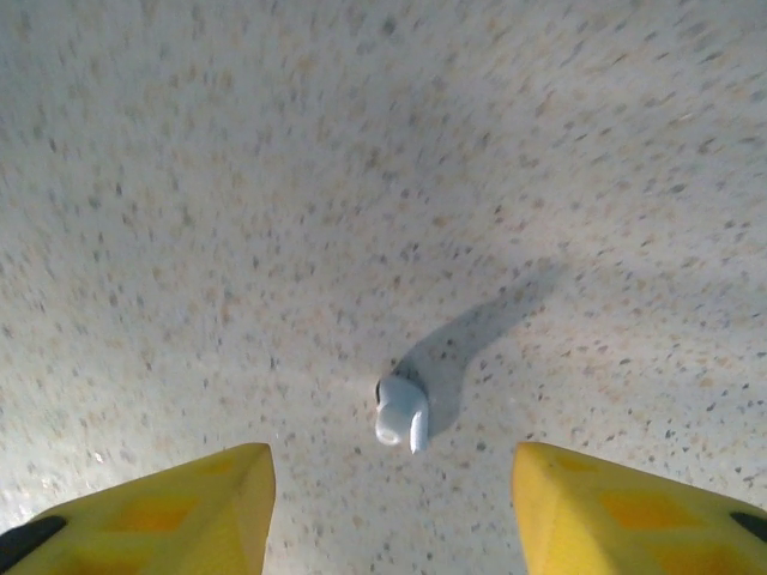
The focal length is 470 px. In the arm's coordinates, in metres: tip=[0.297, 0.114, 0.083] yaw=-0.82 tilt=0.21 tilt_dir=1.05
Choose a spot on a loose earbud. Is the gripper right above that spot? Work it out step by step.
Loose earbud: pixel (402, 415)
Going straight down, the gripper lands at: (403, 338)
Offset right in the picture ≈ 0.000 m
Offset up in the picture ≈ -0.021 m
Picture right, in the arm's axes = (cos(yaw), sin(yaw)) = (cos(-0.82), sin(-0.82)) = (0.682, -0.731)
Picture up, in the arm's axes = (-sin(yaw), cos(yaw)) = (0.731, 0.682)
Move = offset right × picture right + offset up × picture up = 0.000 × (0.682, -0.731) + (-0.021) × (0.731, 0.682) = (-0.015, -0.014) m
Target = tip + move = (0.297, 0.114) + (-0.015, -0.014) = (0.282, 0.100) m
Distance to move = √((-0.015)² + (-0.014)²) = 0.021 m
Lined up (within 0.02 m)? 0.021 ≥ 0.02, so no
